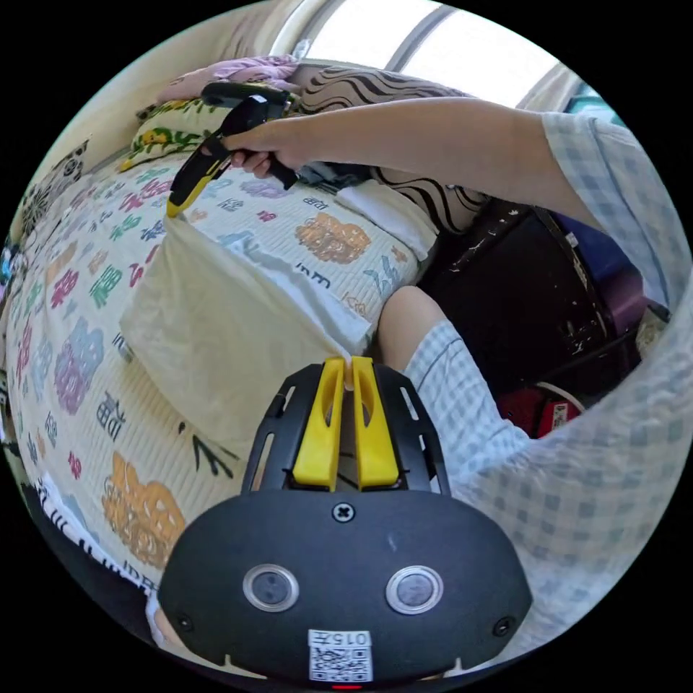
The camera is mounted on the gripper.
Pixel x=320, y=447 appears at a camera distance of 0.070 metres.
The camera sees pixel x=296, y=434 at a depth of 0.073 metres.
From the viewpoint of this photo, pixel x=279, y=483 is 0.057 metres away.
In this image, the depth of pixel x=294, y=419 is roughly 0.079 metres.
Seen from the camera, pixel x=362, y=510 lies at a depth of 0.046 metres.
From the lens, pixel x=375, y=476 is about 0.061 metres away.
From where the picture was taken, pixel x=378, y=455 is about 0.067 metres away.
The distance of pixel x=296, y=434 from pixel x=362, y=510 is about 0.038 metres.
